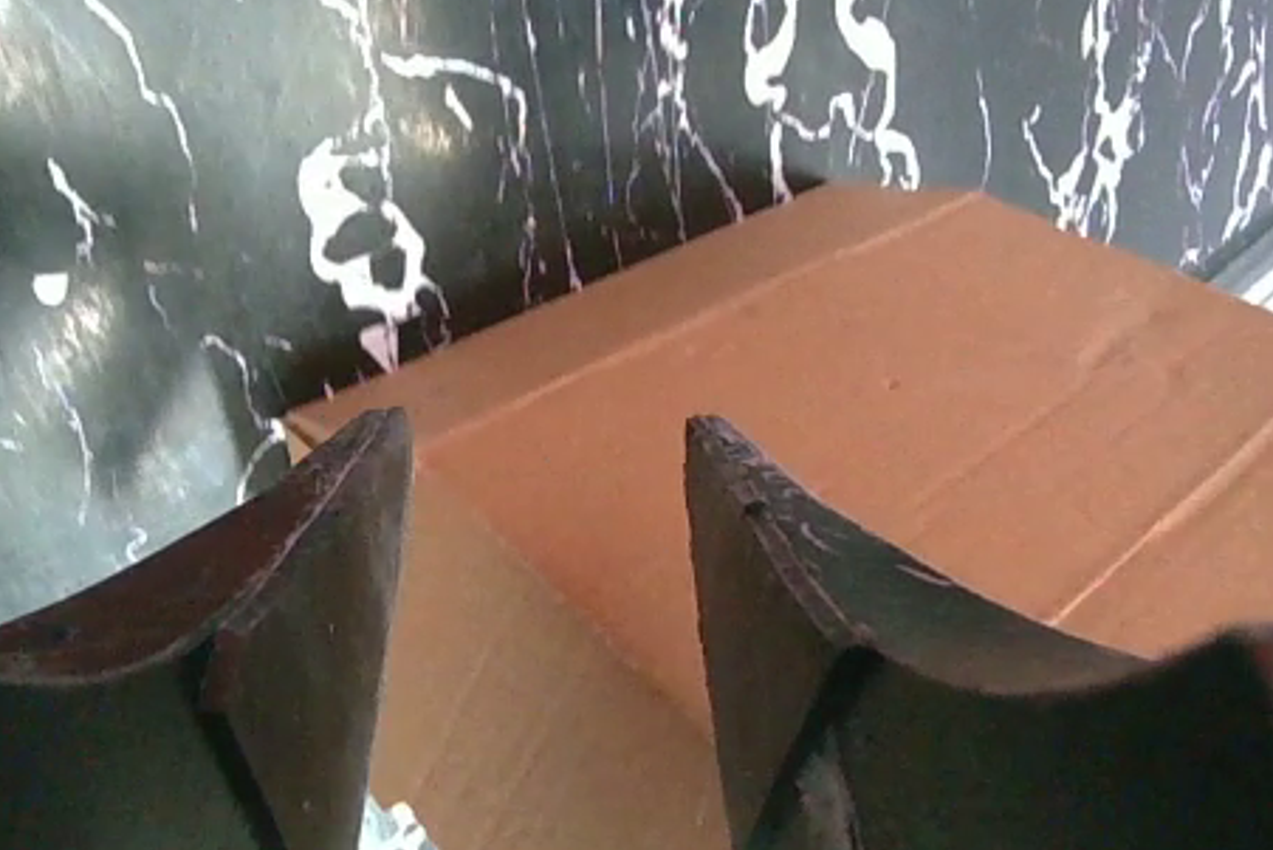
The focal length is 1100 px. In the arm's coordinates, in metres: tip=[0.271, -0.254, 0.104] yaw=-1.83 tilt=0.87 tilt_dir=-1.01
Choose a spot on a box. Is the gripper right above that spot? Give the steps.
Box: at (1150, 464)
Spot straight below the gripper: (244, 287)
Error right in the picture ≈ 0.118 m
Error up in the picture ≈ -0.025 m
Picture right, in the arm's axes = (cos(yaw), sin(yaw)) = (cos(-1.83), sin(-1.83)) = (-0.256, -0.967)
Picture up, in the arm's axes = (-sin(yaw), cos(yaw)) = (0.967, -0.256)
Move = error right · picture right + error up · picture up = 0.118 · (-0.256, -0.967) + (-0.025) · (0.967, -0.256) = (-0.054, -0.108) m
New position = tip + move = (0.271, -0.254) + (-0.054, -0.108) = (0.217, -0.362) m
Distance to move = √((-0.054)² + (-0.108)²) = 0.121 m
Lined up (within 0.02 m)? 0.121 ≥ 0.02, so no
